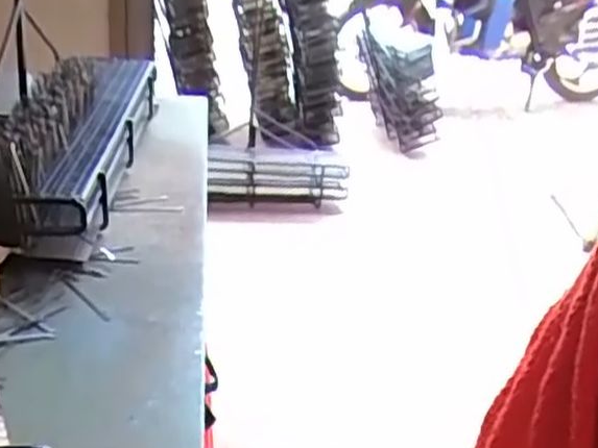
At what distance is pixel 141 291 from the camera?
904 millimetres

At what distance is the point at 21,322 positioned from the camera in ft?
2.730

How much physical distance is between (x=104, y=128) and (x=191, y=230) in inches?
8.86

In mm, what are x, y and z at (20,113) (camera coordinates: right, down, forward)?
(-355, -142, 1021)

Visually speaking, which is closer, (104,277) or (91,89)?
(104,277)

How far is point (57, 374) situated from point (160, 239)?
13.67 inches

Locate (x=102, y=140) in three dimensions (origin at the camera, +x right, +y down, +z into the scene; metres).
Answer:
(-0.284, -0.122, 1.158)

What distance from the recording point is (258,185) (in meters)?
2.764

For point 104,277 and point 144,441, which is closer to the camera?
point 144,441

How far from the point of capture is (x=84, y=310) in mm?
865

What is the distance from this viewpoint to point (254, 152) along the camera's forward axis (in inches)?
113.74

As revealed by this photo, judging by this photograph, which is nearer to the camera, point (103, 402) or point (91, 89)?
point (103, 402)

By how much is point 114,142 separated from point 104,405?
1.794 feet

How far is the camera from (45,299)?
2.863ft

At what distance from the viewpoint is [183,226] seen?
1109mm

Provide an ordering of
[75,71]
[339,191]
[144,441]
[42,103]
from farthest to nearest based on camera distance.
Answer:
[339,191] → [75,71] → [42,103] → [144,441]

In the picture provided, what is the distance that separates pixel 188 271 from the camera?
3.228 feet

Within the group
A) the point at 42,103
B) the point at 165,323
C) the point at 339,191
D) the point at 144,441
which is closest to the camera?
the point at 144,441

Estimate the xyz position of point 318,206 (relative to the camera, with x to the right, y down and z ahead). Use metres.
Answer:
(0.069, -0.060, 2.765)

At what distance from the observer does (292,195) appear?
2.774 metres

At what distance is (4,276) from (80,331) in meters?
0.134

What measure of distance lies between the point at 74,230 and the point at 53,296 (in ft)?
0.299

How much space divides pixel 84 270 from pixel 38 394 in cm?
24.6
